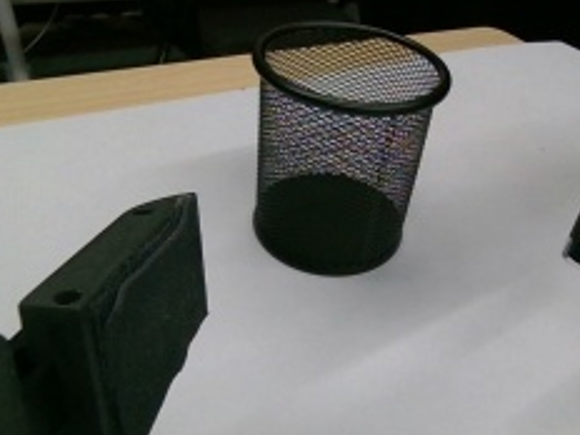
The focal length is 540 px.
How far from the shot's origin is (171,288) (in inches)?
3.63

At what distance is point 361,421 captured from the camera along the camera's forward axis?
21.5 centimetres

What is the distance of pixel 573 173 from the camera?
0.368 m

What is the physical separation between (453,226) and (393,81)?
0.313 ft

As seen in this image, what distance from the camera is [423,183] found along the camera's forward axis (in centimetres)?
34.4

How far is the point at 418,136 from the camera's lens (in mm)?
240

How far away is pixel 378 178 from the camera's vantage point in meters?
0.242

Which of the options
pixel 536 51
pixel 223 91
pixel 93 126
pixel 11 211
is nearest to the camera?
pixel 11 211

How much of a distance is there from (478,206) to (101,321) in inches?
11.63

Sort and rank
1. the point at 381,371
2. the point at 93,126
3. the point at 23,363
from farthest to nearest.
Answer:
the point at 93,126
the point at 381,371
the point at 23,363

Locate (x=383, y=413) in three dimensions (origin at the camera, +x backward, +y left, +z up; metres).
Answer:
(-0.217, -0.038, -0.080)

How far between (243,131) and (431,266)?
164mm

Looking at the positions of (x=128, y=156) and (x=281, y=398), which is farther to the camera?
(x=128, y=156)

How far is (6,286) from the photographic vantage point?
26.2cm

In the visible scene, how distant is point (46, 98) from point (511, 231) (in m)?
0.344

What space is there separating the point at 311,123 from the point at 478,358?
131mm

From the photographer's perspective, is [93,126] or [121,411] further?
[93,126]

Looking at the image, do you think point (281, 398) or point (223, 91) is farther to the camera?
point (223, 91)

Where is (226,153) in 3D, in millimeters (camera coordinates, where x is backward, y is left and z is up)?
(-355, 39, 40)

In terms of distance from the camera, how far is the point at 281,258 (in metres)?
0.283

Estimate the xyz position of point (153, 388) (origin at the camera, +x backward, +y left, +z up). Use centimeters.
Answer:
(-8.7, 2.0, -2.6)

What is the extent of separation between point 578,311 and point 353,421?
13.9 centimetres

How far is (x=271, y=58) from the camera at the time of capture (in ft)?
0.865
